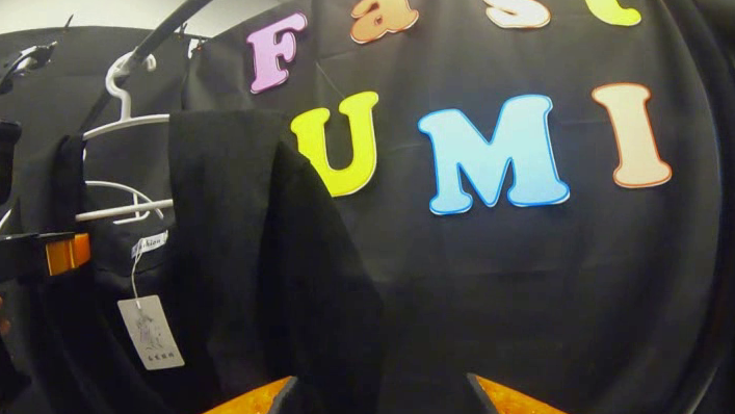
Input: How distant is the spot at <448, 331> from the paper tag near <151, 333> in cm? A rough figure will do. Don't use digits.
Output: sixty-eight centimetres
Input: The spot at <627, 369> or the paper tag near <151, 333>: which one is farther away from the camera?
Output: the spot at <627, 369>
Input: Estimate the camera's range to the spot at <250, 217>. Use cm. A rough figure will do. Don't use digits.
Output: twenty-seven centimetres
